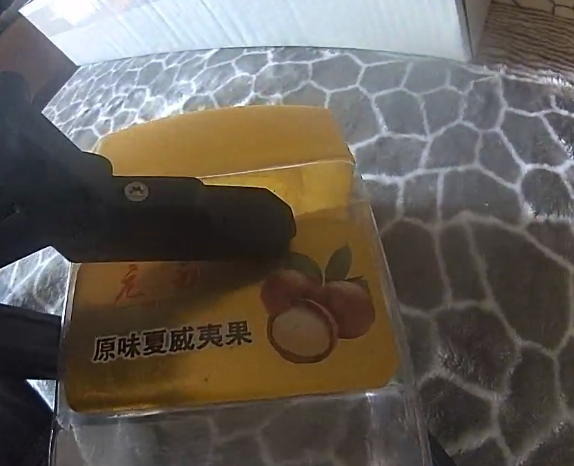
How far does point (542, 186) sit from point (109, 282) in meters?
0.167

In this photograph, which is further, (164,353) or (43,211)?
(164,353)

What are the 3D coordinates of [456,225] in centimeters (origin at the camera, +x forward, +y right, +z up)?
(15.9, 6.7, 0.5)

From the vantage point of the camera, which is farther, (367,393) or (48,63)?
(48,63)

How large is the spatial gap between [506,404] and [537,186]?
0.090 meters

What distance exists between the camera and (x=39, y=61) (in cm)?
72.1

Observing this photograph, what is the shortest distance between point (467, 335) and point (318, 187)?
0.235 feet

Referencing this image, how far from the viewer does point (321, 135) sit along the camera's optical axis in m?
0.148

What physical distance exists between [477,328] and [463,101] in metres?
0.115

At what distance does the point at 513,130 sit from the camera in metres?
0.174

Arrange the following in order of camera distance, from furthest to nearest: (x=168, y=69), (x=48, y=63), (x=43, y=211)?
(x=48, y=63)
(x=168, y=69)
(x=43, y=211)

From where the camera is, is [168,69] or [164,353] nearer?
[164,353]

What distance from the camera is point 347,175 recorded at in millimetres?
137

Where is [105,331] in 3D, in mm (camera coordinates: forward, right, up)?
(106, -49, -26)

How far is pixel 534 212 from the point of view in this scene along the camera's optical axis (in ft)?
0.493

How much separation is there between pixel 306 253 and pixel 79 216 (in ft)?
0.200

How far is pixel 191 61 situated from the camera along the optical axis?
11.88 inches

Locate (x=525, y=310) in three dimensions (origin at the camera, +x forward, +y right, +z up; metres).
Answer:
(0.132, 0.085, -0.023)

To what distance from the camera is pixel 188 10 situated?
0.267 meters

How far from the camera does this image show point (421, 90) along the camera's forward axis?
205mm

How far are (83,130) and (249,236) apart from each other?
268 mm

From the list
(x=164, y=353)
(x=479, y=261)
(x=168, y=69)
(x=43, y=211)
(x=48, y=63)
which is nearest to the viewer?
(x=43, y=211)

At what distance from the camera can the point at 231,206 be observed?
0.336 feet
